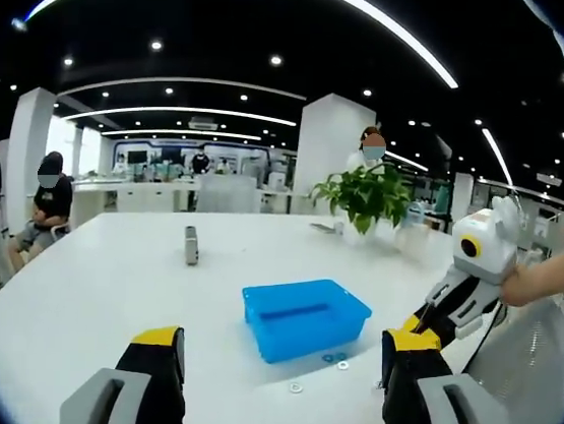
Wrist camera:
100 centimetres: is the surface at <273, 245> farther than that from the camera? Yes or no? -> No.
Is the surface at <258, 313> further back in the scene than the surface at <163, 167>? Yes or no? -> No.
Locate a potted plant and estimate the distance from the camera (centimetres). It may not be in the frame, in which case answer 'absent'. -> <365, 194>, 68.7 centimetres
Of the surface at <153, 349> and the container near <304, 316>, is the latter farther from the camera? Yes or no? It may not be in the frame, in which case answer 'absent'. -> Yes.
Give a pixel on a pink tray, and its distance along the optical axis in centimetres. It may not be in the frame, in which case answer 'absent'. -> absent
